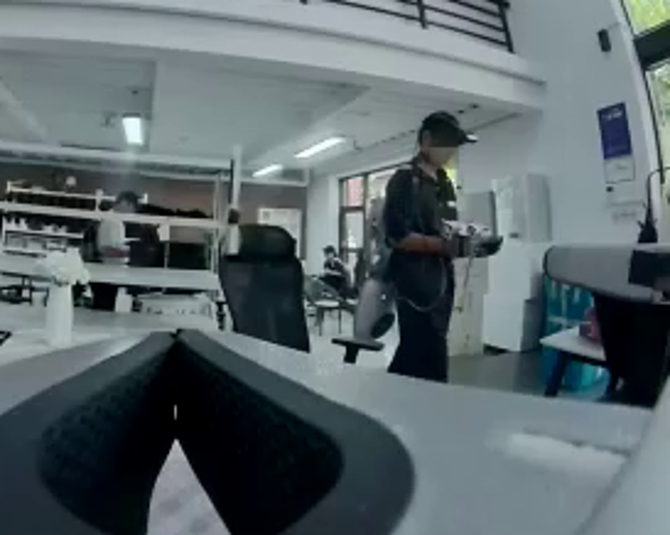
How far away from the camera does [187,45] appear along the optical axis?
2.08 m

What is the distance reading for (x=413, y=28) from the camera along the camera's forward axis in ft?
9.44

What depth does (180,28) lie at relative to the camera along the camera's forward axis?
203.1 cm

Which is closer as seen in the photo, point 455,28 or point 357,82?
point 357,82

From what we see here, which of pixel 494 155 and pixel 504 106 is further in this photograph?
pixel 494 155

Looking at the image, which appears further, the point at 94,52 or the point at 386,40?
the point at 386,40

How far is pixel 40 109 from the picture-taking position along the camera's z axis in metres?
3.39

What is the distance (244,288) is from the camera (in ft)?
5.33

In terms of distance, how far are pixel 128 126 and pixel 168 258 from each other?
5.596 feet

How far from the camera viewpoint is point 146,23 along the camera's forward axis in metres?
1.91

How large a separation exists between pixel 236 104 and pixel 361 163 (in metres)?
2.84

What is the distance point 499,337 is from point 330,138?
2991 millimetres

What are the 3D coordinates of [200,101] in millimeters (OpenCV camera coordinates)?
(-1388, -1778, 3584)

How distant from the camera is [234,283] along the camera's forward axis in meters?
1.59

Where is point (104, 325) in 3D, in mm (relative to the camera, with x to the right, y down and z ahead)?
(-1529, 497, 2323)

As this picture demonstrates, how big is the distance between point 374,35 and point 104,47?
2.12m

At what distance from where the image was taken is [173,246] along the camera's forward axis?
3.02 meters

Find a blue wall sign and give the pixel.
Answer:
(617, 133)
